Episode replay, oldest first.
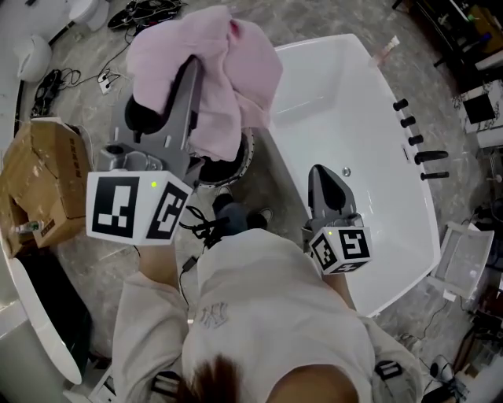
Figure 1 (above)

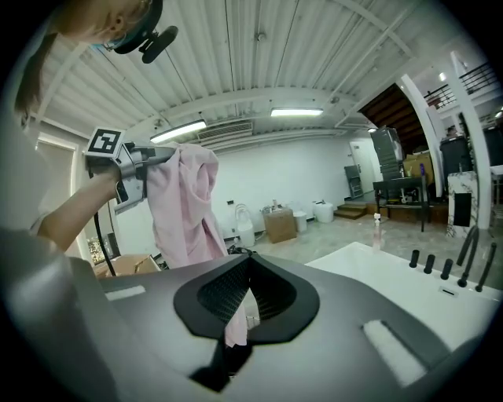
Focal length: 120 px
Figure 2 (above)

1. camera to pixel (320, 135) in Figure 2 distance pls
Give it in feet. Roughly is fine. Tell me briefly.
About 11 feet.
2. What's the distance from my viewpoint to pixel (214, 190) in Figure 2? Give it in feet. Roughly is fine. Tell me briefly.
I'd estimate 10 feet.
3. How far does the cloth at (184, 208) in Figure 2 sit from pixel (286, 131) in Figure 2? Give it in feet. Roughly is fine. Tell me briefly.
Approximately 11 feet.
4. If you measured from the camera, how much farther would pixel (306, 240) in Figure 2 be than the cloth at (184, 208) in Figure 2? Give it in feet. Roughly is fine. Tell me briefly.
7 feet more distance.
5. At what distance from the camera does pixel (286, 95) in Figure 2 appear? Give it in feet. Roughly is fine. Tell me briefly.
Maybe 5 feet.
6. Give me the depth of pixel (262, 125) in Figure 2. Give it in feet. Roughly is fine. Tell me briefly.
9 feet from the camera.
